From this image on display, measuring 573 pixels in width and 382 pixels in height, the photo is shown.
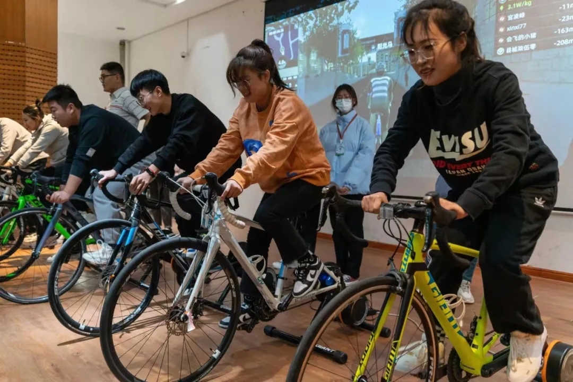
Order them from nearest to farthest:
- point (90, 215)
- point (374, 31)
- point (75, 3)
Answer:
point (90, 215), point (374, 31), point (75, 3)

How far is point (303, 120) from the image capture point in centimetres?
195

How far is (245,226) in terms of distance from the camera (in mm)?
1874

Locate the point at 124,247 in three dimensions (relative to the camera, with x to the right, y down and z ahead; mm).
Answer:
(-810, 283, 2164)

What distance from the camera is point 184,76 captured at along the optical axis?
746cm

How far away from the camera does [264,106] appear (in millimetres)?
2029

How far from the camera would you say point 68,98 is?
118 inches

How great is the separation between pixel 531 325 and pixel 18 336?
238cm

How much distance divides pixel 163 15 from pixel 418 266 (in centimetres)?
706

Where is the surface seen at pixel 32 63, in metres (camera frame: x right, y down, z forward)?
(-3.05, -1.53, 5.18)

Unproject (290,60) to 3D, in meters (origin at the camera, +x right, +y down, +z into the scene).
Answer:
(0.05, -1.76, 5.80)

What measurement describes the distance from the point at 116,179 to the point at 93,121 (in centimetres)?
85

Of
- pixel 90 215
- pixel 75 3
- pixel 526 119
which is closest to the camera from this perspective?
pixel 526 119

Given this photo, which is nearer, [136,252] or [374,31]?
[136,252]

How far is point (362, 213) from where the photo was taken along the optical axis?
3.16 metres

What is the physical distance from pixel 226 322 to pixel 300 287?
0.44 metres

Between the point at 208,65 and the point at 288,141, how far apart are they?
561 centimetres

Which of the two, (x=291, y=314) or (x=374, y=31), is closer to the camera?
(x=291, y=314)

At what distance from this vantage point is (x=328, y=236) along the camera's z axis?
5.33 meters

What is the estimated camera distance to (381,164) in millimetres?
1519

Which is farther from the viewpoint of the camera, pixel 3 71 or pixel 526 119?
pixel 3 71

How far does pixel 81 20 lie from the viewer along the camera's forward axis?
7344mm

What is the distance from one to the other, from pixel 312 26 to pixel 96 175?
3935mm
